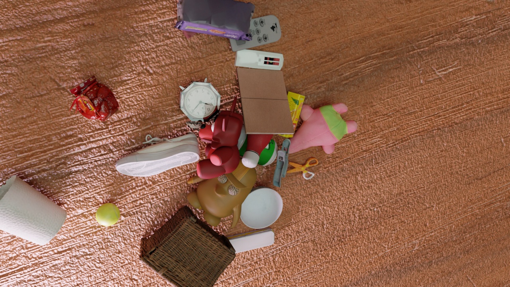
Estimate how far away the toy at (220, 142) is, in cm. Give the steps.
Edge pixels: (235, 97), (228, 173)
Real size ≈ 20.5 cm
Size in the image = √((235 - 228)² + (173 - 97)²) = 76 px
Focal length ≈ 370 px
Distance = focal length × real size / size in the image = 370 × 20.5 / 76 = 99.8 cm
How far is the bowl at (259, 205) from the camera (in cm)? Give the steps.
Edge pixels: (241, 208), (282, 208)
Real size ≈ 13.4 cm
Size in the image = 282 - 241 = 41 px
Distance = focal length × real size / size in the image = 370 × 13.4 / 41 = 120.9 cm
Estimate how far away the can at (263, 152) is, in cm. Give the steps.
Edge pixels: (244, 126), (271, 163)
Real size ≈ 14.0 cm
Size in the image = √((271 - 244)² + (163 - 126)²) = 46 px
Distance = focal length × real size / size in the image = 370 × 14.0 / 46 = 112.6 cm
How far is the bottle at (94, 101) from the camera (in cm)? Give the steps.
Edge pixels: (78, 84), (106, 119)
Real size ≈ 11.3 cm
Size in the image = √((106 - 78)² + (119 - 84)²) = 45 px
Distance = focal length × real size / size in the image = 370 × 11.3 / 45 = 92.9 cm
